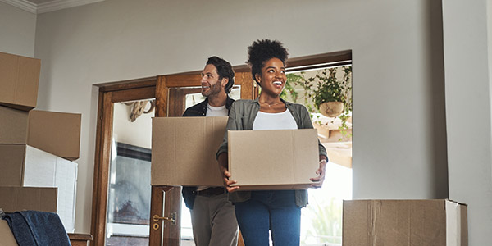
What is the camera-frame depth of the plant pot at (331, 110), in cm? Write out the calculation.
Opposite edges: (319, 109), (343, 109)
Physical size parallel to the image plane ≈ 20.7 cm
Apparent size = 343 - 319 = 24 px
Focal length ≈ 550 px
Depth = focal length × physical size / apparent size = 550 × 20.7 / 24 = 474.4 cm
